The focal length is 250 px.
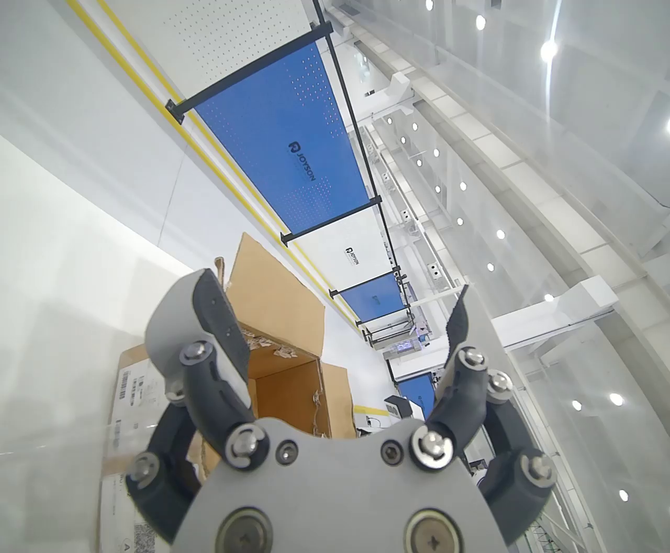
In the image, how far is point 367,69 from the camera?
7.855 meters

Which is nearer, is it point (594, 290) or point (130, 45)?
point (130, 45)

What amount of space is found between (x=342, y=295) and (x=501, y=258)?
4.978 meters

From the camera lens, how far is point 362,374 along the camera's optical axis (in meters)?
4.010

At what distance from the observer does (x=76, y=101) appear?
0.981 metres

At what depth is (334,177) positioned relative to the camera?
2284 millimetres

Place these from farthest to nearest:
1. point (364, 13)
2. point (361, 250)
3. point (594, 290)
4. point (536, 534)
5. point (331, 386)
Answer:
point (364, 13), point (536, 534), point (594, 290), point (361, 250), point (331, 386)

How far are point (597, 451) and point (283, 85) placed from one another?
8.794 meters

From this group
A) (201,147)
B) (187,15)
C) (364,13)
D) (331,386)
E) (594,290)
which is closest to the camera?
(331,386)

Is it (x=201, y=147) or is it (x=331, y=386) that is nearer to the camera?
(x=331, y=386)

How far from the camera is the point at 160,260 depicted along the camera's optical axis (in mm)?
428

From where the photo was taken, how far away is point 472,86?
680.0 cm

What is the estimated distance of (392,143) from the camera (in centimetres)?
863.0

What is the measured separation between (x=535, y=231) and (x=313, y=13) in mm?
6583

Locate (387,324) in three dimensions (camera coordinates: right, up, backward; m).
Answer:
(0.991, -1.001, -5.247)

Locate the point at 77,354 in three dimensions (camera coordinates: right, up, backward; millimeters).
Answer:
(-306, -90, -270)

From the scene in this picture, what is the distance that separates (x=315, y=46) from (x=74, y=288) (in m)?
1.917

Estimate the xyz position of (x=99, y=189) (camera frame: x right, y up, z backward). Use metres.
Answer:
(-1.008, 0.362, -0.986)

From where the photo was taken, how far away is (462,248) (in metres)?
7.570

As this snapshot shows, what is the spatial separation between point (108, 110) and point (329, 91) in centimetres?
131.7

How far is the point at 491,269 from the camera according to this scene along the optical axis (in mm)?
7000

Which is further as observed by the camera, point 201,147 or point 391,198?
point 391,198

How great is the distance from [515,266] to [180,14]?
7.431 meters
